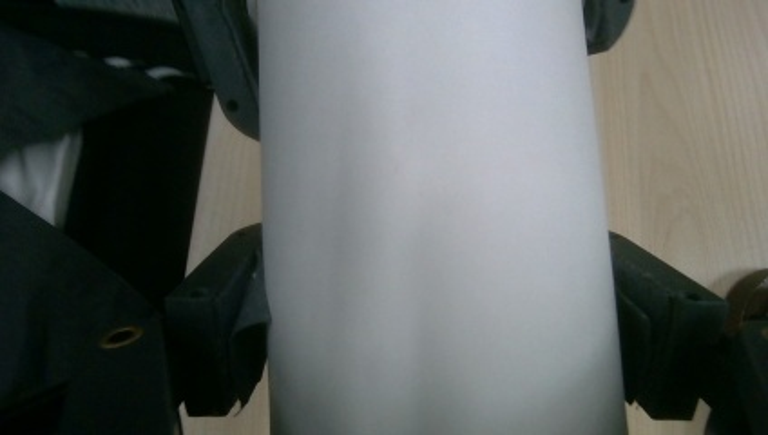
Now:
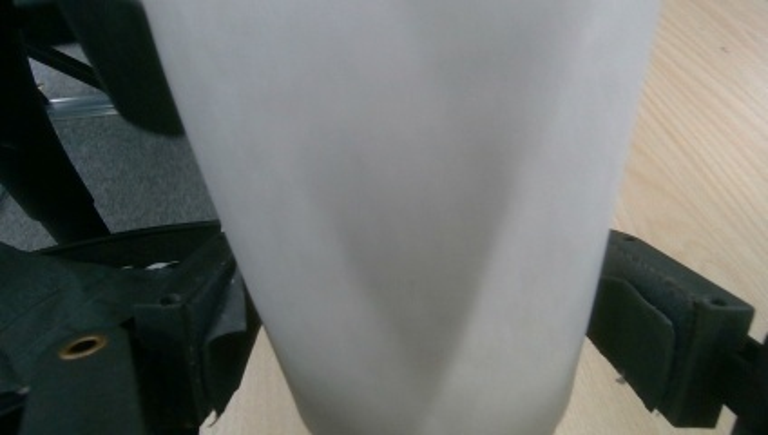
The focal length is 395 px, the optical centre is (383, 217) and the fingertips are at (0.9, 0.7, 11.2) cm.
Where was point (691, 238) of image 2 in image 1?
[679, 184]
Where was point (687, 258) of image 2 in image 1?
[672, 203]
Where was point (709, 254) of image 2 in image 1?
[689, 204]
